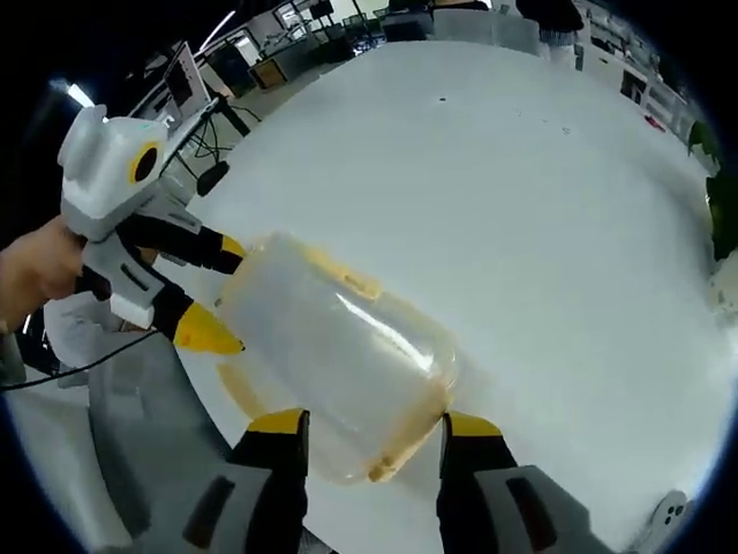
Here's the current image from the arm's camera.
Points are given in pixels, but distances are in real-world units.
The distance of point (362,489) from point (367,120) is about 19.3 inches.
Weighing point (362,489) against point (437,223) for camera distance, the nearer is point (362,489).
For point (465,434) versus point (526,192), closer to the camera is point (465,434).
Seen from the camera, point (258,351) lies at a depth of 8.3 inches.
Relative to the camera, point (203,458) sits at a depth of 7.7 inches.
